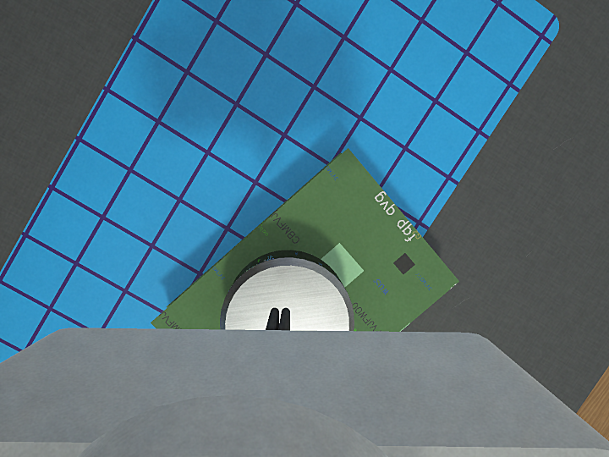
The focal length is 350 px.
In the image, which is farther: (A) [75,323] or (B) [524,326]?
(B) [524,326]

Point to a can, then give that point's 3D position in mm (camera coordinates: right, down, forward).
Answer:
(290, 289), at (-9, 38, 216)

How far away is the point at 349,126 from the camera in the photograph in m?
0.274

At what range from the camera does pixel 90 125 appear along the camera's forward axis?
0.867ft

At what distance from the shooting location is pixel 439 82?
0.897ft

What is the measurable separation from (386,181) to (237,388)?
9.13 inches

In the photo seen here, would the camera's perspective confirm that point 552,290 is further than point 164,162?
Yes

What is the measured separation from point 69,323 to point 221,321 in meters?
0.150

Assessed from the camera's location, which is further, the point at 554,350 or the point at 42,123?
the point at 554,350

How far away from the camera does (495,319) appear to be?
0.984 ft

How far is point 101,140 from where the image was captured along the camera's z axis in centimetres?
26.6

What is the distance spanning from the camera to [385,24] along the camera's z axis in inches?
10.48

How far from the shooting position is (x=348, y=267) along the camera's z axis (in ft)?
0.828

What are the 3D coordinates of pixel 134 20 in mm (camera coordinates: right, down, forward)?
(-125, -152, 258)

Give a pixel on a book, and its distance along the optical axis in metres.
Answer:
(343, 240), 0.250 metres

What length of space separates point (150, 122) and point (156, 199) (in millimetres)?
58

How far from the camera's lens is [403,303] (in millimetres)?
258

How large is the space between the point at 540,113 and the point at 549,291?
0.484 feet

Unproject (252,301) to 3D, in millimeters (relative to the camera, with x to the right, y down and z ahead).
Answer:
(-32, 45, 216)
